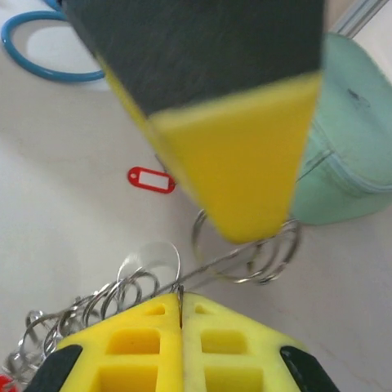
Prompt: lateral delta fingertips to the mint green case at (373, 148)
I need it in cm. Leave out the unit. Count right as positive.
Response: 21

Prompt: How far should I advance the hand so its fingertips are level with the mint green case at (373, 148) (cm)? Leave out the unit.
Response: 27

